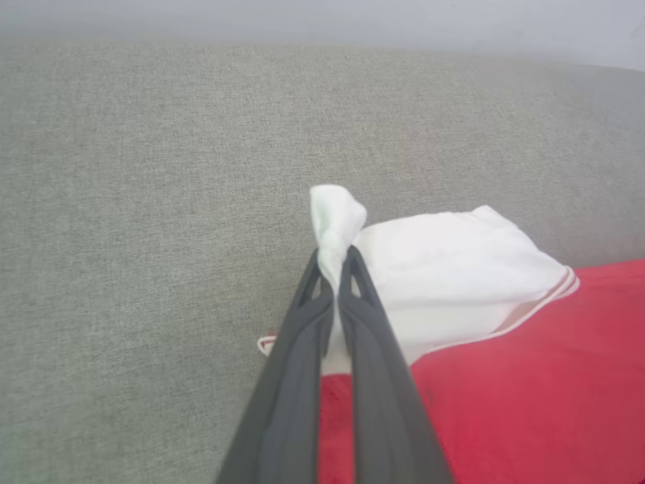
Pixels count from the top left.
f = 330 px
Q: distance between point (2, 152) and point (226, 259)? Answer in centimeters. About 16cm, straight-line.
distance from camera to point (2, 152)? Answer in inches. That's 9in.
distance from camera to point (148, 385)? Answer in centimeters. 18cm.
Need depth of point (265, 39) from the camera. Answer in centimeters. Estimated at 45cm.
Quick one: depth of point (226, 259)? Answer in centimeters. I'd estimate 21cm.
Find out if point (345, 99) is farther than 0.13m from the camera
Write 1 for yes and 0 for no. 1
